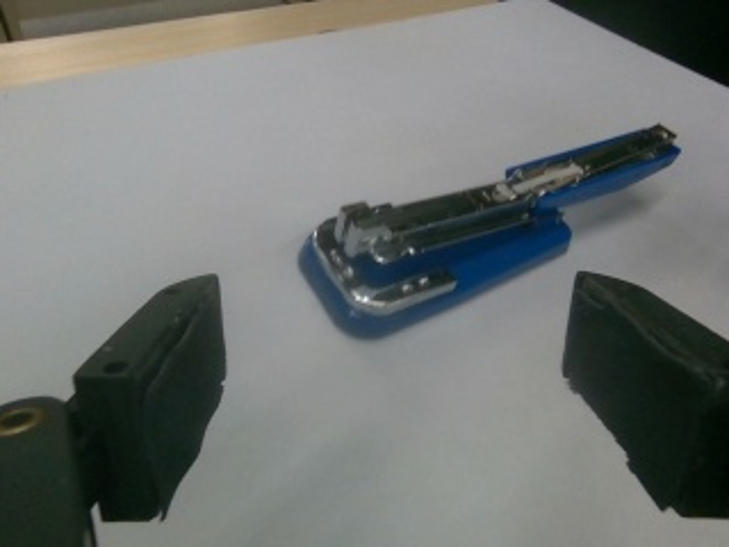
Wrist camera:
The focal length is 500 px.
Q: does point (21, 349) sit further than 11 cm away from the lens
Return a boolean.
A: true
Q: does point (465, 520) sit further than 8 cm away from the lens
Return a boolean.
A: true
Q: does point (295, 363) sit further than 40 cm away from the lens
Return a boolean.
A: false
Q: does point (254, 301) sit further than 40 cm away from the lens
Return a boolean.
A: false
Q: does point (101, 397) sit further than 4 cm away from the lens
Return a boolean.
A: true
Q: does point (258, 124) sit further than 10 cm away from the lens
Return a boolean.
A: true
Q: Please verify whether the lens is less than 50 cm from point (288, 149). Return a boolean.
A: true
